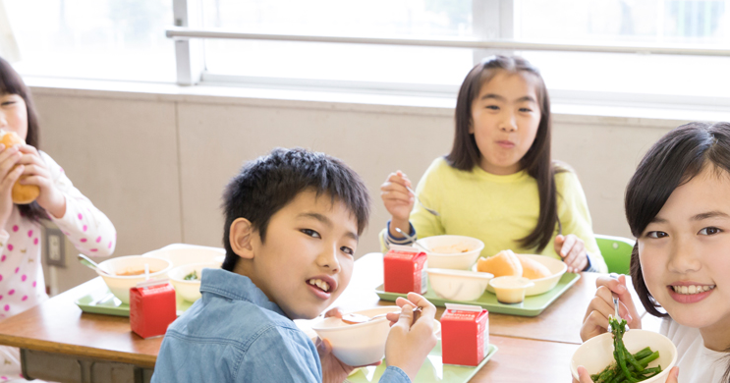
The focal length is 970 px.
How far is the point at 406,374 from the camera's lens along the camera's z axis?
1.43 metres

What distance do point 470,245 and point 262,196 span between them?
0.90m

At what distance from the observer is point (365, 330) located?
1590mm

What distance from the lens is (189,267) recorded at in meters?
2.19

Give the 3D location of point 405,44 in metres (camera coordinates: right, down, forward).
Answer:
(0.14, -0.50, 3.30)

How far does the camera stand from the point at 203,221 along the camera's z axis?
372 cm

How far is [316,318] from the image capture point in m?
1.76

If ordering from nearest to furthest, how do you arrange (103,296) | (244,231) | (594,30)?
(244,231) → (103,296) → (594,30)

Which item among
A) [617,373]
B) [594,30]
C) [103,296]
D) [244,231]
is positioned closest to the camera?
[617,373]

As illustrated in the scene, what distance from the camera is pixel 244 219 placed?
1.47 metres

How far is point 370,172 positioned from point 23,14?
1.76 metres

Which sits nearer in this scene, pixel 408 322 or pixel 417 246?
pixel 408 322

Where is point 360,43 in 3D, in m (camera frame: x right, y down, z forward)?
(-0.02, -0.50, 3.34)

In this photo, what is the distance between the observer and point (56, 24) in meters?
4.08

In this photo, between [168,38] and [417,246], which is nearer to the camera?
[417,246]

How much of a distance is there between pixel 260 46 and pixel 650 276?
2.76 m

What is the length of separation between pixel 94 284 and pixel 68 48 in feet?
6.79

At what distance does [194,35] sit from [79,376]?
6.23 ft

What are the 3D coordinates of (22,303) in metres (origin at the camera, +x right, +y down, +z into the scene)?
(-0.79, 0.26, 2.33)

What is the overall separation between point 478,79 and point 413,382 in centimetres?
116

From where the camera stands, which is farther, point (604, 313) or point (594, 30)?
point (594, 30)

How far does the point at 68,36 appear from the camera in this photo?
4060 mm

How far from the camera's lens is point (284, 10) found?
12.0 ft
